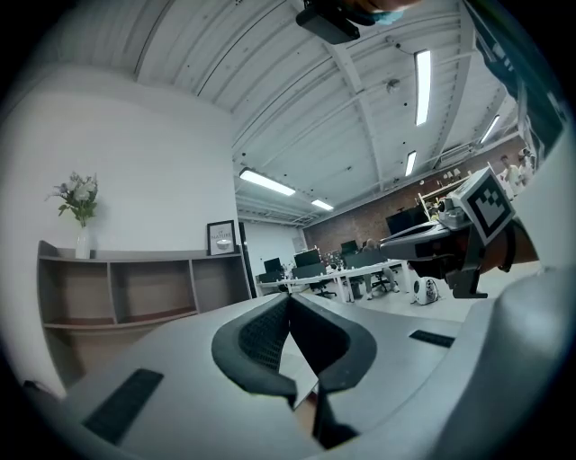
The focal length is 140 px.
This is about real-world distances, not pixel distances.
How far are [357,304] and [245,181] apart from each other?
132.44 inches

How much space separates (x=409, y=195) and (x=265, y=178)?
5.374m

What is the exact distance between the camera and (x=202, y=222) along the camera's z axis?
71.6 cm

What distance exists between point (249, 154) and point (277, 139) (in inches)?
20.31

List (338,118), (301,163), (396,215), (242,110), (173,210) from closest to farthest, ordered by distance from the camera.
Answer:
(173,210)
(242,110)
(338,118)
(301,163)
(396,215)

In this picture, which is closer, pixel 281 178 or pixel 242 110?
pixel 242 110

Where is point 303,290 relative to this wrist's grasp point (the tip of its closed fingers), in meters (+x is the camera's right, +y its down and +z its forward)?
(0.388, 1.497, 2.977)

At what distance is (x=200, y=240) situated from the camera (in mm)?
678

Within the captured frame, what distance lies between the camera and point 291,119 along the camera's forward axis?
159.0 cm

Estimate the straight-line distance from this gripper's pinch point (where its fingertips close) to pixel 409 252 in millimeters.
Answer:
151

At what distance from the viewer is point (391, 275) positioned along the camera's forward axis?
2.387 meters

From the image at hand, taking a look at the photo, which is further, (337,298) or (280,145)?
(337,298)

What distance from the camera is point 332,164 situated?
9.373ft

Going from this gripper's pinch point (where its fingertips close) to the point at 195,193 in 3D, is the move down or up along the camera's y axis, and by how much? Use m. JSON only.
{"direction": "up", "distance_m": 0.261}

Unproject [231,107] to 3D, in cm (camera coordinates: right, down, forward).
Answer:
(-65.6, -141.7, 121.1)

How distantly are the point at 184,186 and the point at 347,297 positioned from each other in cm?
346.2

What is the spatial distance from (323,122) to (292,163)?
1026 millimetres

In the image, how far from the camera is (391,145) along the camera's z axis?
7.761 feet

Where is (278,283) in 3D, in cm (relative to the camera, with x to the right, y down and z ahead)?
(-22.9, 145.3, 330.9)

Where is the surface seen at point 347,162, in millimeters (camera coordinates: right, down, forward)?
(1416, -1529, 2837)

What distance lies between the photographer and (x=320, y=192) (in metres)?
4.083

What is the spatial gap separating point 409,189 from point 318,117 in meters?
4.880

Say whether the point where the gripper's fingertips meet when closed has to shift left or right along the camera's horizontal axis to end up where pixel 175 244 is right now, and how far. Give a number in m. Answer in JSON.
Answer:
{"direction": "left", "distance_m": 0.572}

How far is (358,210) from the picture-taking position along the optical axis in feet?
16.973

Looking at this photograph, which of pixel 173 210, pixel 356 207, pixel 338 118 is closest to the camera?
pixel 173 210

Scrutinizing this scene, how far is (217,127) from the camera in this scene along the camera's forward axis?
3.363 feet

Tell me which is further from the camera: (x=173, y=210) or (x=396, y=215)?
(x=396, y=215)
